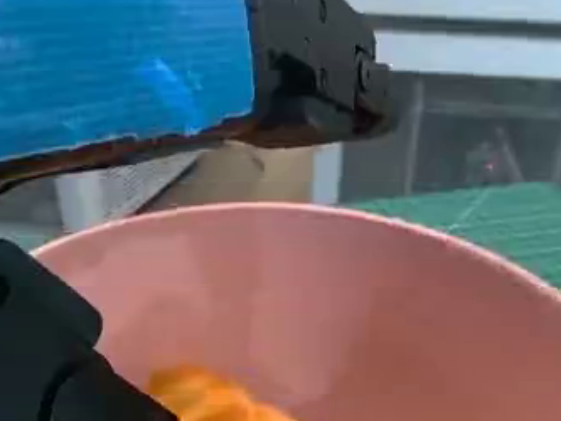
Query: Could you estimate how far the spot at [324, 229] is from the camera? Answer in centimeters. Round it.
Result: 24 cm from the camera.
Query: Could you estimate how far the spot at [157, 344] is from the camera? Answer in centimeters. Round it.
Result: 24 cm from the camera.
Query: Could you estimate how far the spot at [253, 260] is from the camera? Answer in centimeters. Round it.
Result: 25 cm from the camera.
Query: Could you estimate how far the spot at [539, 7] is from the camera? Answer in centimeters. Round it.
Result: 90 cm from the camera.
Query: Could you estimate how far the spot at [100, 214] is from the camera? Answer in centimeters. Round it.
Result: 140 cm from the camera.
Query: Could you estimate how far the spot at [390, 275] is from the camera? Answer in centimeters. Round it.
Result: 24 cm from the camera.
